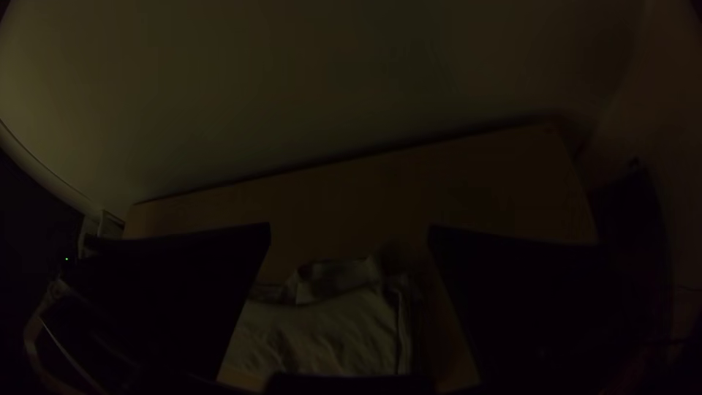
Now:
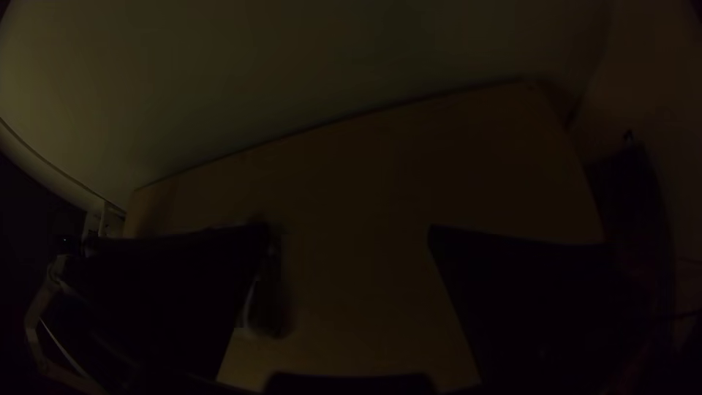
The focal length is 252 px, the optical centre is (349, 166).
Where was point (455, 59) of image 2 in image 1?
[474, 98]
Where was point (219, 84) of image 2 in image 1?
[218, 114]
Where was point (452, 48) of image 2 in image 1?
[472, 87]
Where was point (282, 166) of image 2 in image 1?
[285, 203]
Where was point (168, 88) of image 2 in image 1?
[164, 114]
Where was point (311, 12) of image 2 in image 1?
[322, 43]
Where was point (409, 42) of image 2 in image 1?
[428, 80]
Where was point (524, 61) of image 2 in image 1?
[543, 99]
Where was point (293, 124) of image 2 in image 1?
[297, 157]
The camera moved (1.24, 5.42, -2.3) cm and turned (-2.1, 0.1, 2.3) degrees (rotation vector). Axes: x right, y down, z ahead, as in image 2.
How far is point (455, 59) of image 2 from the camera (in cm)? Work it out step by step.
Match in image 1: (474, 98)
Lens distortion: too large to triangulate
Depth ~ 37.2 cm
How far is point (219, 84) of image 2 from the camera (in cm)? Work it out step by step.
Match in image 1: (218, 114)
Lens distortion: too large to triangulate
Depth ~ 37.8 cm
